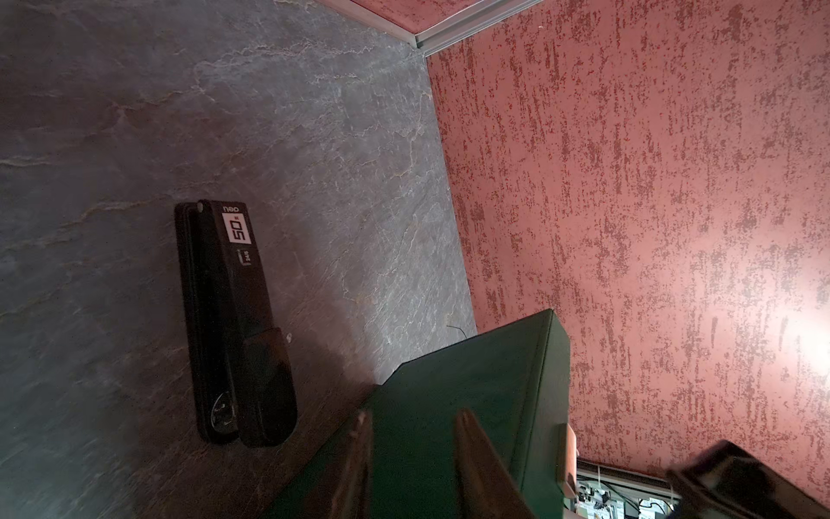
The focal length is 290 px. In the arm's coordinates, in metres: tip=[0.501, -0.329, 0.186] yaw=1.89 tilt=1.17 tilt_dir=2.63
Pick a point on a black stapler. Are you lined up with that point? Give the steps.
Black stapler: at (243, 386)
Going straight down, the gripper lands at: (173, 376)
Offset right in the image ~ 0.018 m
Offset up in the image ~ -0.004 m
Image right, in the arm's axes = (cos(yaw), sin(yaw)) = (cos(1.89), sin(1.89)) = (-0.314, 0.949)
Image up, in the arm's axes = (-sin(yaw), cos(yaw)) = (-0.949, -0.314)
Move = offset right * image right + offset up * image up = 0.018 * (-0.314, 0.949) + (-0.004) * (-0.949, -0.314) = (-0.002, 0.018) m
Target = tip + move = (0.501, -0.329) + (-0.002, 0.018) = (0.499, -0.311) m
Length of the move = sqrt((-0.002)**2 + 0.018**2) = 0.018 m
Lined up (within 0.02 m)? 0.018 < 0.02, so yes
